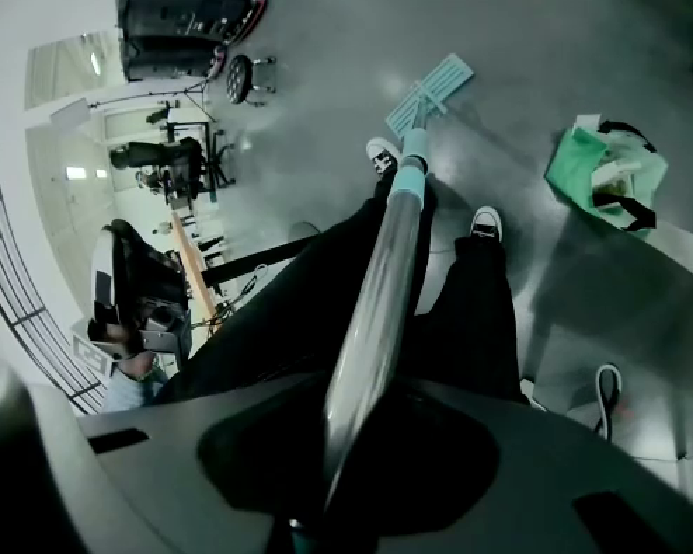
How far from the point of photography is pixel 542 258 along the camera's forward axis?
539mm

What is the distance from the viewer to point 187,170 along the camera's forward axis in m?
1.615

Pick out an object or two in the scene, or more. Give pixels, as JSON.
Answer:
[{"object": "silver handle", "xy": [379, 299]}, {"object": "green bag", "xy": [608, 171]}]

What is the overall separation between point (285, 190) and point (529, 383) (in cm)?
175.8

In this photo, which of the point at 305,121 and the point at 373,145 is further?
the point at 305,121

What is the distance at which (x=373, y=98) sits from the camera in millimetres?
714

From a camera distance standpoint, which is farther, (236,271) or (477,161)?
(236,271)

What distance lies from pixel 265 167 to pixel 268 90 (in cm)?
56.7

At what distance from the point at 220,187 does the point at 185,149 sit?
27.98 inches

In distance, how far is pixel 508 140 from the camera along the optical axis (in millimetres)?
480

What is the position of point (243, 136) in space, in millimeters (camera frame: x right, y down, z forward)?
(-941, -1250, 1576)

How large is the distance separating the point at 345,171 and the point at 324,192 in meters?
0.204

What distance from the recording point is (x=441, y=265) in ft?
2.692

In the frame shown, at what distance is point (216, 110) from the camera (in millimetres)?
1829

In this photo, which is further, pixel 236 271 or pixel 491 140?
pixel 236 271

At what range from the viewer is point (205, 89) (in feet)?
6.123

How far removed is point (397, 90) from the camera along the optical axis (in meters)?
0.637

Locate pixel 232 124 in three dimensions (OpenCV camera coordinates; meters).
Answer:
(-1.143, -1.489, 1.651)
